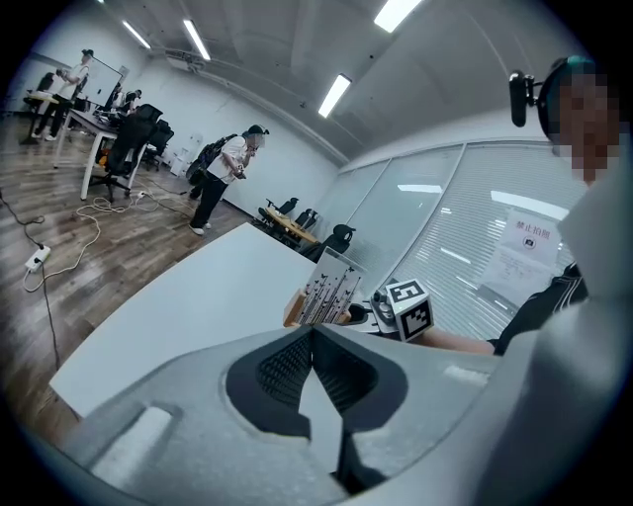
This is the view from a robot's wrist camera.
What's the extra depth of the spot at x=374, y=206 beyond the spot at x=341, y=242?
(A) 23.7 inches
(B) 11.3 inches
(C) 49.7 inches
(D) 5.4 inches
B

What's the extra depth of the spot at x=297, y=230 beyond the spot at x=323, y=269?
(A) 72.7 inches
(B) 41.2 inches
A

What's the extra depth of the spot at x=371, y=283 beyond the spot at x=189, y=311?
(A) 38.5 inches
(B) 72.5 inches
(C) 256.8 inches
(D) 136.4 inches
A

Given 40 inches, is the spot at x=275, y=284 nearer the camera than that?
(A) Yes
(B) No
A

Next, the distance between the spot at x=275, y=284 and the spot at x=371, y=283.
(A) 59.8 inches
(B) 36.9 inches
B

